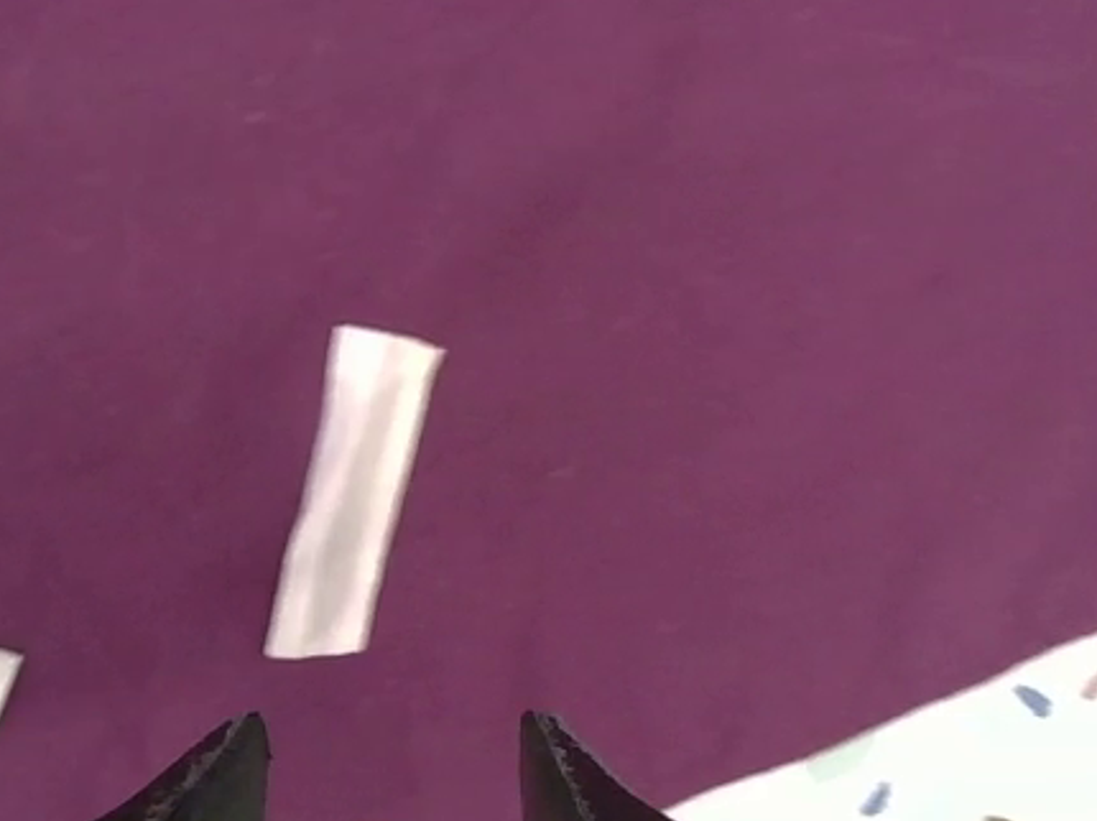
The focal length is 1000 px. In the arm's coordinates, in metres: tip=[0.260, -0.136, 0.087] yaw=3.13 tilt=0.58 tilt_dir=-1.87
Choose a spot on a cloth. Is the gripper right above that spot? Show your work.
Cloth: pixel (817, 266)
Spot straight below the gripper: (347, 582)
Offset right in the image ≈ 0.106 m
Offset up in the image ≈ 0.067 m
Image right, in the arm's axes = (cos(yaw), sin(yaw)) = (cos(3.13), sin(3.13)) = (-1.000, 0.012)
Image up, in the arm's axes = (-sin(yaw), cos(yaw)) = (-0.012, -1.000)
Move = offset right * image right + offset up * image up = 0.106 * (-1.000, 0.012) + 0.067 * (-0.012, -1.000) = (-0.107, -0.066) m
New position = tip + move = (0.260, -0.136) + (-0.107, -0.066) = (0.153, -0.202) m
Length of the move = sqrt((-0.107)^2 + (-0.066)^2) = 0.126 m
Lined up (within 0.02 m)? 0.126 >= 0.02, so no
